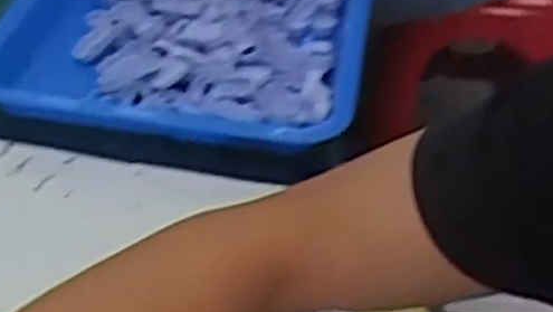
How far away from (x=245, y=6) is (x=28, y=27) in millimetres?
169

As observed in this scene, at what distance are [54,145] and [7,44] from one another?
0.100m

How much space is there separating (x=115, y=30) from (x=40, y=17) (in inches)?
2.34

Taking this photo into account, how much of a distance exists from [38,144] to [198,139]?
10.6cm

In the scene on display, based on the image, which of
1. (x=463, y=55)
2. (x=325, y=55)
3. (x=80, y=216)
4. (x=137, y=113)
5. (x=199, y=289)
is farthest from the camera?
(x=463, y=55)

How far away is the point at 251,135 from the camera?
1.771 ft

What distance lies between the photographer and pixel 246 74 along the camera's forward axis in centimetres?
59.4

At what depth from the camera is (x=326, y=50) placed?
64.3 cm

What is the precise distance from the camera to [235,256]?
15.10 inches

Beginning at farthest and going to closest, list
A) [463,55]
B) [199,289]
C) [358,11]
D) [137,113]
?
1. [463,55]
2. [358,11]
3. [137,113]
4. [199,289]

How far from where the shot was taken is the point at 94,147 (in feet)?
1.801

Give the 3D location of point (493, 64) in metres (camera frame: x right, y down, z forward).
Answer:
(0.384, -0.163, 1.582)

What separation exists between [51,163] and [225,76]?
0.134m

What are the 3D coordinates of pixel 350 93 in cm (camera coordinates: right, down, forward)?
(4.9, -4.2, 58.5)

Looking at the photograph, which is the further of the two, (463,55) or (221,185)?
(463,55)

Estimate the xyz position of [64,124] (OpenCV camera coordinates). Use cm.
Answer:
(-13.9, -2.1, 55.2)

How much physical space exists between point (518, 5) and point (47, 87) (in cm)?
96.6

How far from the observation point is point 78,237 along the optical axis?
509 mm

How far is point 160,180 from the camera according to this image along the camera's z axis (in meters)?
0.532

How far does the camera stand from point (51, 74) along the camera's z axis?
1.910ft

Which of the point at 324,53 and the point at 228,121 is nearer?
the point at 228,121

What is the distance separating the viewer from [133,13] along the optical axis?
2.158 ft

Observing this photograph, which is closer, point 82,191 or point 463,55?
point 82,191
